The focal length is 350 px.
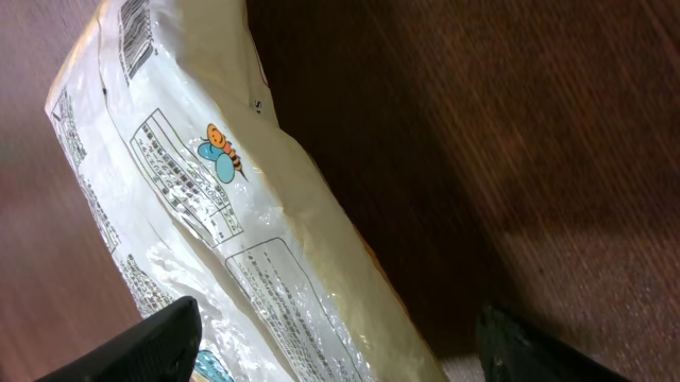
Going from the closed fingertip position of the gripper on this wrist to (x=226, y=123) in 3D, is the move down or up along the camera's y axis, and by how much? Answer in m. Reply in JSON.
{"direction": "up", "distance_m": 0.052}

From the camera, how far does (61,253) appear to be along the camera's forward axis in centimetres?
22.3

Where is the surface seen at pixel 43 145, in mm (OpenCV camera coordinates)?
(-182, -27, 211)

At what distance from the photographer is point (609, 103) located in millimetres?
100

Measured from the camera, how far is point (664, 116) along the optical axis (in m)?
0.095

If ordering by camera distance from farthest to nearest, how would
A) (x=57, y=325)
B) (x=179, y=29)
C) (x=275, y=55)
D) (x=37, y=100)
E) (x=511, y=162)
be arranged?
(x=57, y=325)
(x=37, y=100)
(x=275, y=55)
(x=511, y=162)
(x=179, y=29)

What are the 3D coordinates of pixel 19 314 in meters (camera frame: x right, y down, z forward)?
(-0.241, 0.095, 0.260)

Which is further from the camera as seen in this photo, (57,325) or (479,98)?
(57,325)

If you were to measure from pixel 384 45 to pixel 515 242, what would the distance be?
0.082 meters

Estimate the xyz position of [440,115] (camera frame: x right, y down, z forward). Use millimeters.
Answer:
(35, -26, 118)

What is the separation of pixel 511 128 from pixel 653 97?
0.036 m

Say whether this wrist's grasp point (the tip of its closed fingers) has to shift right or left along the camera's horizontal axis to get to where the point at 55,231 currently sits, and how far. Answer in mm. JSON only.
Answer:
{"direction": "left", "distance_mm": 182}

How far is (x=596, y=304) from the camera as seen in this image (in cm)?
11.0

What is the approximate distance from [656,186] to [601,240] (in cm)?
2.1

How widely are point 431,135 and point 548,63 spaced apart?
40mm

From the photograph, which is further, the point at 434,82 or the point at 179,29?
the point at 434,82

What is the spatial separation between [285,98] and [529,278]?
112 millimetres

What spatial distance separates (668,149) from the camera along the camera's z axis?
9.6cm

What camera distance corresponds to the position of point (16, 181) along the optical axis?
230 mm

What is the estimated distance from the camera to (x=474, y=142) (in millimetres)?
115

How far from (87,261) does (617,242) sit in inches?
10.50

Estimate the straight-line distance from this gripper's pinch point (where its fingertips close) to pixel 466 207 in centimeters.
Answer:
5.9

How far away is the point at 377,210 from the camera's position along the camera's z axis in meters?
0.133

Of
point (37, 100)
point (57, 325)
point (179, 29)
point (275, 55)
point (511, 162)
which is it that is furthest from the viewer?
point (57, 325)

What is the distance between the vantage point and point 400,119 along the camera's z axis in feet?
0.405

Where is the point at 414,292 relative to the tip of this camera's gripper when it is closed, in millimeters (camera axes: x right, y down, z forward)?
(30, 5, 38)

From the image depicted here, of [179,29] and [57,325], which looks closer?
[179,29]
